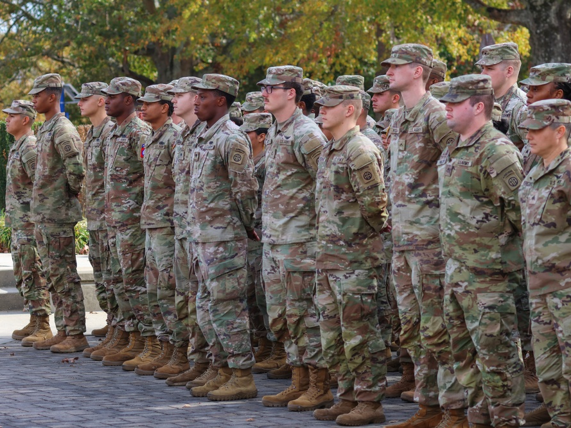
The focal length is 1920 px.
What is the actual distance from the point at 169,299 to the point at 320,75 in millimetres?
33925

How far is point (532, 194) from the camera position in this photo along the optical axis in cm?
1142

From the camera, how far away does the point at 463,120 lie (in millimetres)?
12028

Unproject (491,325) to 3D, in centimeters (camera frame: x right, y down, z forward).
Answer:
(125, 68, 1166)

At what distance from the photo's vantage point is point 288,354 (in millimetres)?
15071

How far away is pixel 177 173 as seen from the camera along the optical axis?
54.9ft

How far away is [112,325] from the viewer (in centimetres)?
1974

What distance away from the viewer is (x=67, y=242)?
2036 centimetres

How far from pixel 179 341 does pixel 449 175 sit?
582 cm

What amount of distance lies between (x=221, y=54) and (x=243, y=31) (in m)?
8.08

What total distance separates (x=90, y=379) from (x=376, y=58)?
37380mm

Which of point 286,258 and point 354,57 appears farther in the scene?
point 354,57

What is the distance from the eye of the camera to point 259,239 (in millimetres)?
16849

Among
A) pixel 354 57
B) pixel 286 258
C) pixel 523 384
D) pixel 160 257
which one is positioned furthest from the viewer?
pixel 354 57

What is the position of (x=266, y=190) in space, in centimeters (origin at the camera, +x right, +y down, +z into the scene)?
(-15, -19, 1501)

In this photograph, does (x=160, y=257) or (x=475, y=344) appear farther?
(x=160, y=257)

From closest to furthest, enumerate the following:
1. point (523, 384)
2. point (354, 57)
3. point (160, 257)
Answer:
point (523, 384) < point (160, 257) < point (354, 57)

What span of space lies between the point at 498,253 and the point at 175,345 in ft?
20.5

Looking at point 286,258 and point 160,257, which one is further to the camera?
point 160,257

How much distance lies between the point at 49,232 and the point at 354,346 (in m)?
7.42

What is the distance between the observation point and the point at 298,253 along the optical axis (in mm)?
14588

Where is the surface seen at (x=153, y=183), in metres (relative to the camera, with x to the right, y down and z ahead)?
(-1.21, -0.28, 17.59)

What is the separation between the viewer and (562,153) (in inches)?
449
